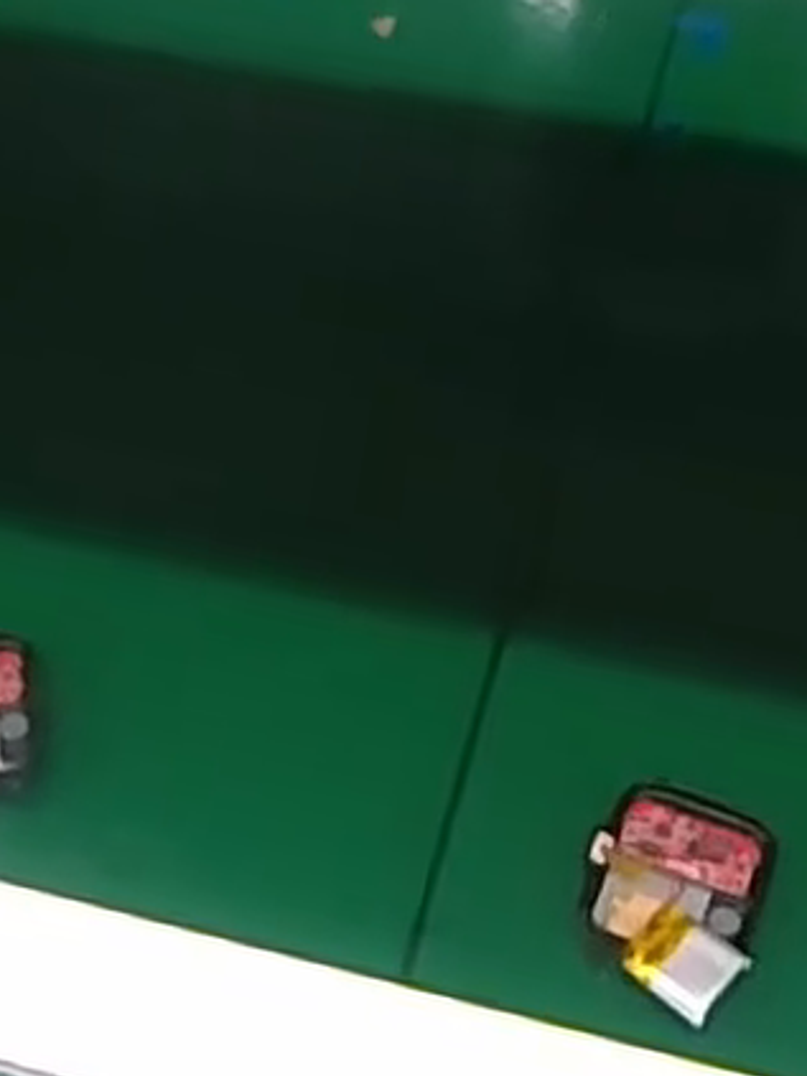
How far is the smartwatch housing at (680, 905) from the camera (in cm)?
38.5
